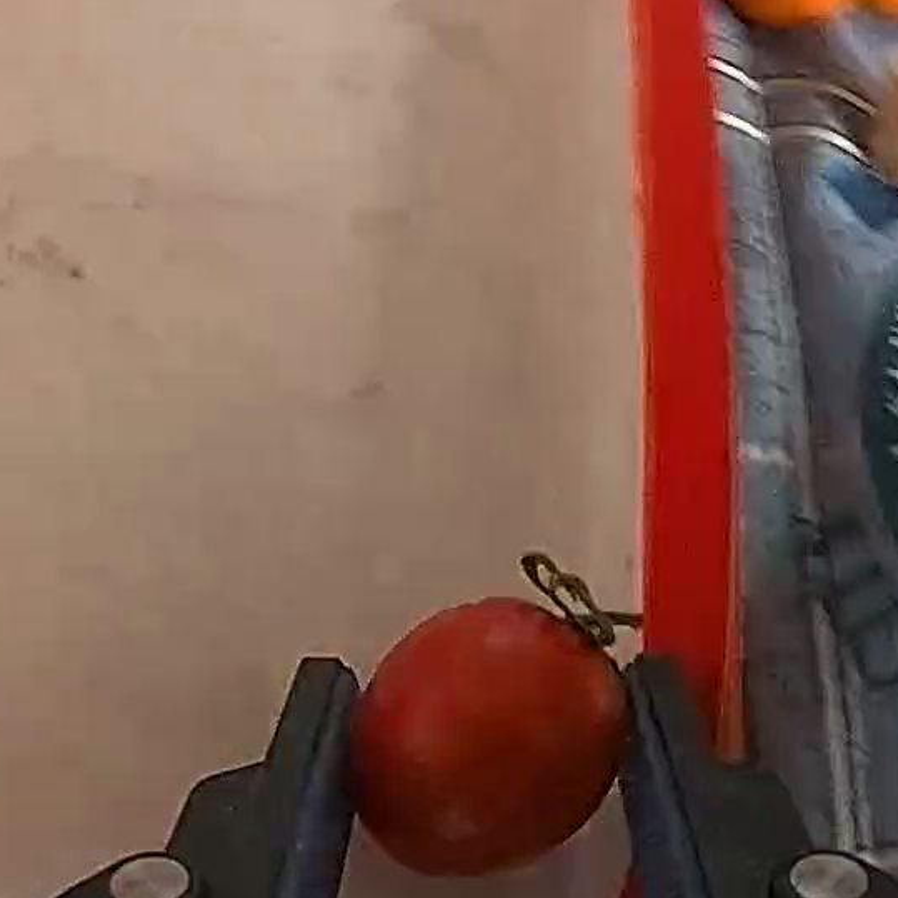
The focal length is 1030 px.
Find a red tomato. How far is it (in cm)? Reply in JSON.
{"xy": [488, 735], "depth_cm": 10.1}
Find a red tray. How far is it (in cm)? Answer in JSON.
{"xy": [688, 265], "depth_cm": 15.4}
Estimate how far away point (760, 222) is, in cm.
18.5
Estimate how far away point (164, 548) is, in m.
0.131
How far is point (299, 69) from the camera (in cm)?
16.9
